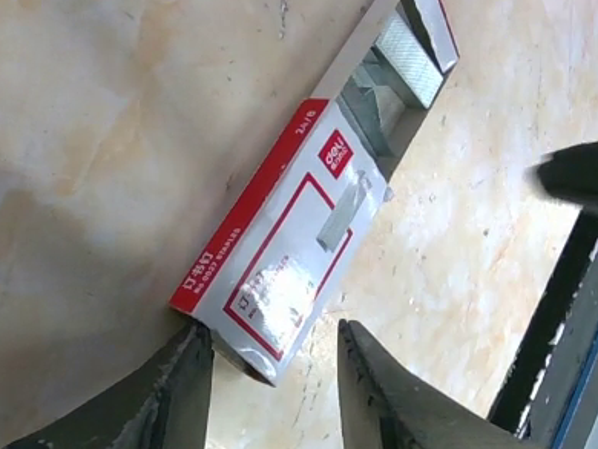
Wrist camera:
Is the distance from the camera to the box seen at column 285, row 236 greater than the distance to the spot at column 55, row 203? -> Yep.
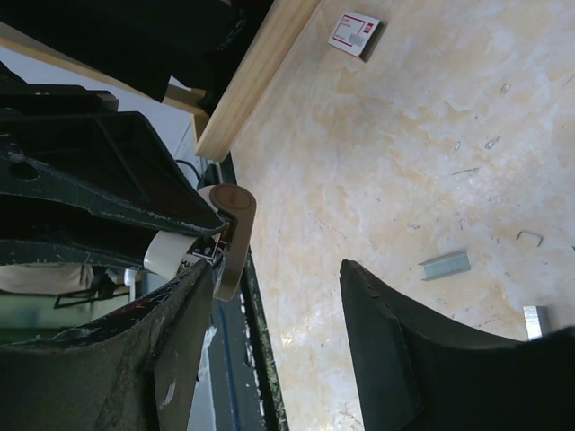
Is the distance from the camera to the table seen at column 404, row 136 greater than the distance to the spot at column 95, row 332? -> Yep.
